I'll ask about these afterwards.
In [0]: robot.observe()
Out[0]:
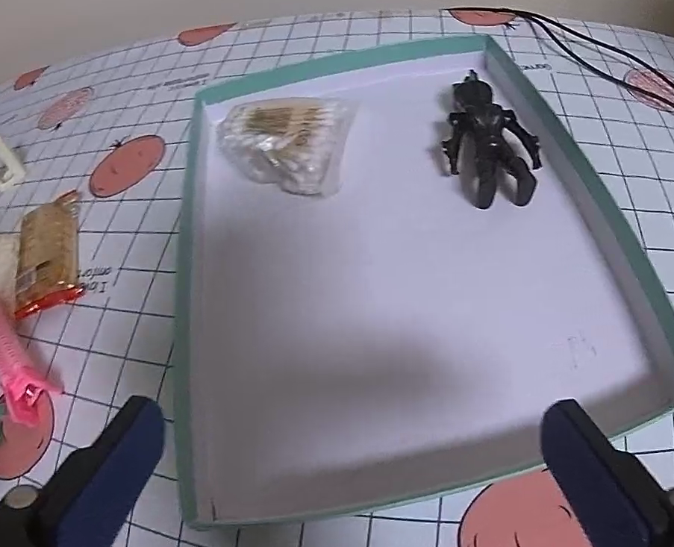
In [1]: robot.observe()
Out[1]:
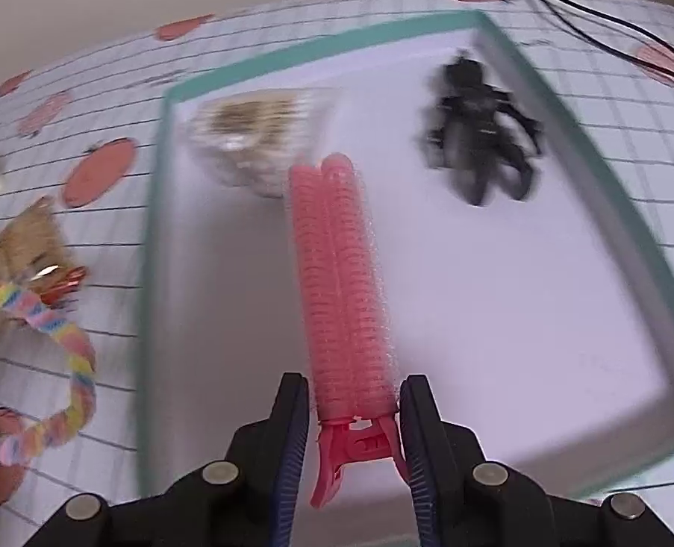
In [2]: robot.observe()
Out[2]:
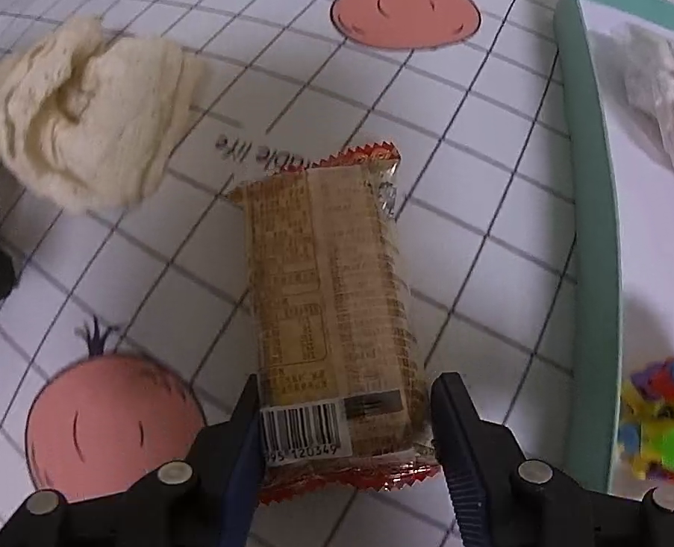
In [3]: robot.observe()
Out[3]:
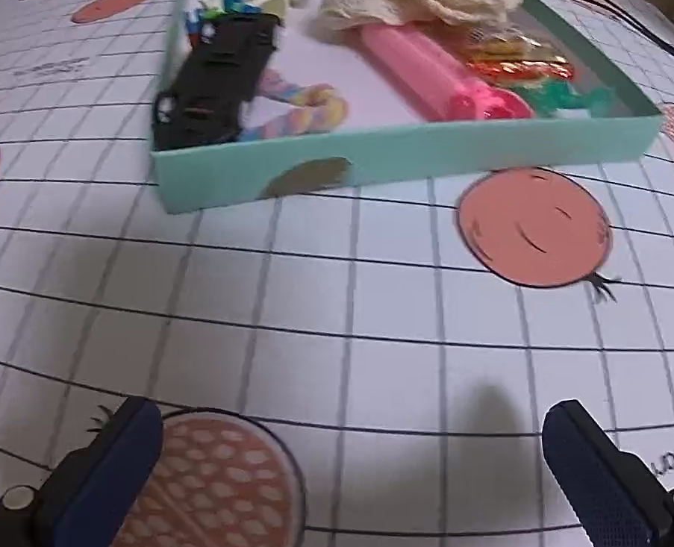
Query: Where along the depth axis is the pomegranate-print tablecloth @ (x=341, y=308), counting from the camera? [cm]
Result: Depth: 14.4 cm.
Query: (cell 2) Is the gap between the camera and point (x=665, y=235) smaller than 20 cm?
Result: Yes.
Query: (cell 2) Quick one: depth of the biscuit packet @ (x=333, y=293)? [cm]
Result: The camera is 11.1 cm from the biscuit packet @ (x=333, y=293).
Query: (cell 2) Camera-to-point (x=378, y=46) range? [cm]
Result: Approximately 17.7 cm.
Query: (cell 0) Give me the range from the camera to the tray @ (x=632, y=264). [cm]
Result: 19.6 cm, roughly.
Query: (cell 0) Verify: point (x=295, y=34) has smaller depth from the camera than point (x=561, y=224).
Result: No.
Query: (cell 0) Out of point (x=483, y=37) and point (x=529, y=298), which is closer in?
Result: Closer: point (x=529, y=298)
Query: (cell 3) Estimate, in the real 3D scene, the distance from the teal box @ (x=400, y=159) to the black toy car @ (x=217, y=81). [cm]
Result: I get 7.3 cm.
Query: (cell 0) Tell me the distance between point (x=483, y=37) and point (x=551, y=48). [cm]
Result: Straight line: 8.3 cm.
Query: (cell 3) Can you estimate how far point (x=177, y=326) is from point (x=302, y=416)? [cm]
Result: I get 4.9 cm.
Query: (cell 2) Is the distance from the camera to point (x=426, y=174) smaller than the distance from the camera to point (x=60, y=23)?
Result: Yes.
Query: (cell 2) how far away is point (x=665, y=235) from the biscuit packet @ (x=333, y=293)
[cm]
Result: I get 12.4 cm.
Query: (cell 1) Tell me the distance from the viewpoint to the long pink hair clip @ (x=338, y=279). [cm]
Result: Roughly 12.9 cm.
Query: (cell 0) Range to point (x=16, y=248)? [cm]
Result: 27.1 cm from the camera.
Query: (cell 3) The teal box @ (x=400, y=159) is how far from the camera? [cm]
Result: Approximately 16.5 cm.
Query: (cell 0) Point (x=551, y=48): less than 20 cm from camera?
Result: No.
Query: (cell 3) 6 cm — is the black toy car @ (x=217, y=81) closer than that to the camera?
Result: No.
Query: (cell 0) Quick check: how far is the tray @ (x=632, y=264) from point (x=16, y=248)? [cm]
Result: Approximately 38.5 cm.
